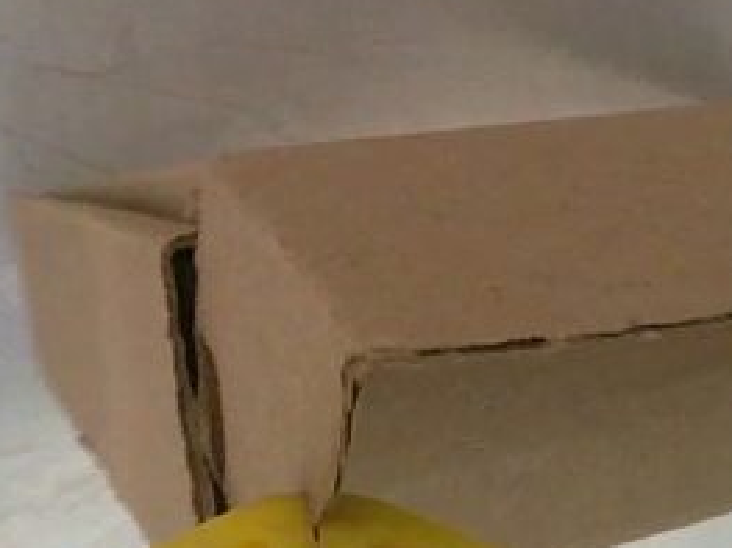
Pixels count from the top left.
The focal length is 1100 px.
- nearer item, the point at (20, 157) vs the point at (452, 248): the point at (452, 248)
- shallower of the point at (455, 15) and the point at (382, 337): the point at (382, 337)
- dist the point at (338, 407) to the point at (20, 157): 17.3 cm
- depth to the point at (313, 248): 9.5 cm
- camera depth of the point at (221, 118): 25.1 cm
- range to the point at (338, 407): 8.7 cm
